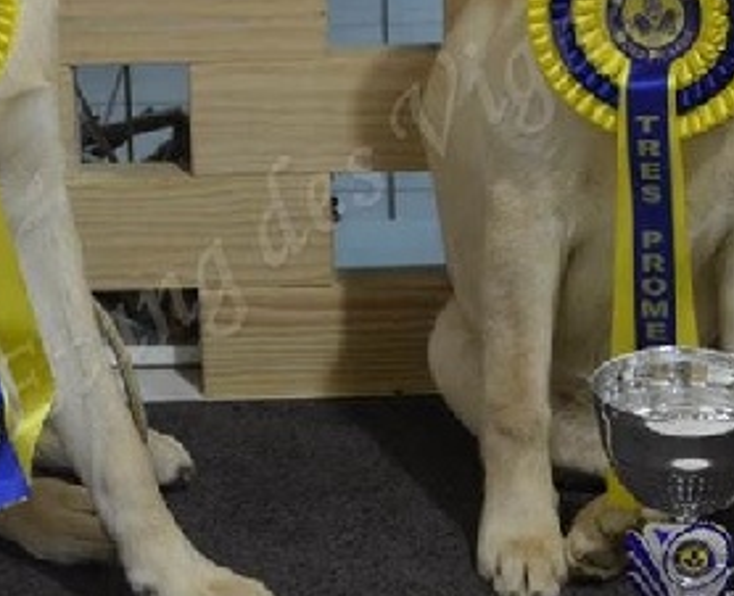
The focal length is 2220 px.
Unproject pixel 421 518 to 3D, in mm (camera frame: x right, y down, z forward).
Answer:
(70, 286, 2896)

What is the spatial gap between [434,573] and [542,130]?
572 mm

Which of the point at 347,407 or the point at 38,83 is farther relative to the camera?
the point at 347,407

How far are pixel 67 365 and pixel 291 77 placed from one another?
0.67m

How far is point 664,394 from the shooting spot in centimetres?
233

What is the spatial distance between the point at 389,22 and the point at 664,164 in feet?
5.57

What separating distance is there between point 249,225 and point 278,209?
49 mm

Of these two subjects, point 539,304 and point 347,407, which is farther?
point 347,407

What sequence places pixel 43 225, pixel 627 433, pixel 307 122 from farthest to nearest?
pixel 307 122, pixel 43 225, pixel 627 433

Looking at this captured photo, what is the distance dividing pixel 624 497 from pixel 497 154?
44 centimetres

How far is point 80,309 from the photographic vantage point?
8.67ft

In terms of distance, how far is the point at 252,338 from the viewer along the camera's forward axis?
326cm

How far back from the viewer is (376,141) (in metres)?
3.15

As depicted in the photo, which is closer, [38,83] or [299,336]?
[38,83]

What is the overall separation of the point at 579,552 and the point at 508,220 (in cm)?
41

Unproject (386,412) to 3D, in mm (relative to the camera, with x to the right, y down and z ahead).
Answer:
(29, 166, 3226)

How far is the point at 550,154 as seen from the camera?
2.60 m

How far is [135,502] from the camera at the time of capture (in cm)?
261

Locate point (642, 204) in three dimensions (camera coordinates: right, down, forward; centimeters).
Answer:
(32, -11, 254)

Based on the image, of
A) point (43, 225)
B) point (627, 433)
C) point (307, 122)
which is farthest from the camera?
point (307, 122)

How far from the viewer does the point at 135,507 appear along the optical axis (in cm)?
261

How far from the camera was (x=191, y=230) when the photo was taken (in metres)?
3.19

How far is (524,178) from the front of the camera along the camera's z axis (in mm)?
2618
